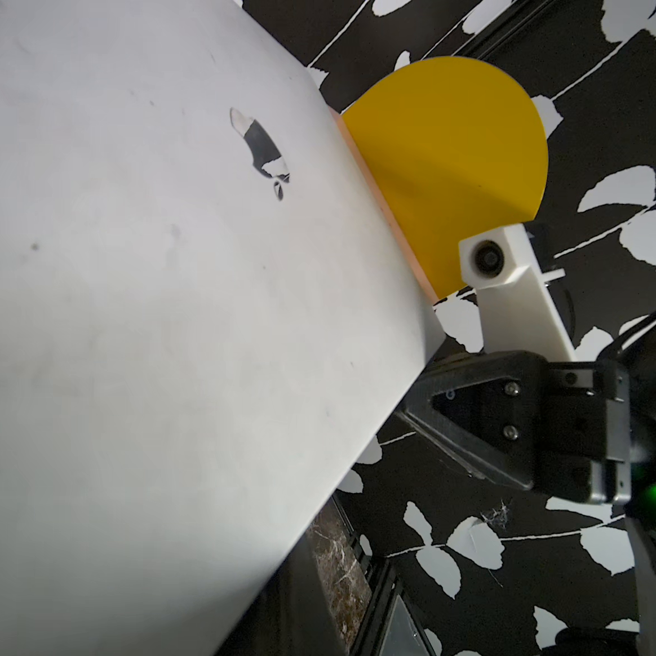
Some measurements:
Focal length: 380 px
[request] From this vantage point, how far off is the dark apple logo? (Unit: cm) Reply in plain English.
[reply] The distance from the camera to the dark apple logo comes out to 14.4 cm.
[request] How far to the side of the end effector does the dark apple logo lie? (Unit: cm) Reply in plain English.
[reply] Laterally, the dark apple logo lies away from the gripper tips by 0.3 cm left.
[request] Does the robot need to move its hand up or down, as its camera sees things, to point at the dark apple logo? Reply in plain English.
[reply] Seen from the hand camera, aiming at the dark apple logo calls for a shift up.
